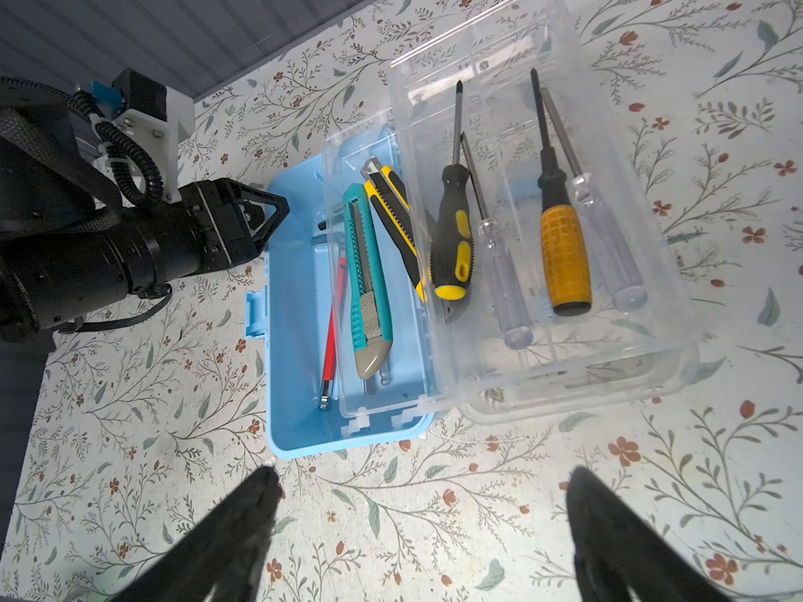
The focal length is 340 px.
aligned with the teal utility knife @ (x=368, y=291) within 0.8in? nope
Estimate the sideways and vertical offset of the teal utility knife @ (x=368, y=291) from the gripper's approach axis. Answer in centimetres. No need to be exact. 4cm left and 3cm down
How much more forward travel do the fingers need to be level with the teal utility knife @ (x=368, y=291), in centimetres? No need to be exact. 18cm
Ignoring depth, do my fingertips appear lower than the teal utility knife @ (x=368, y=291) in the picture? yep
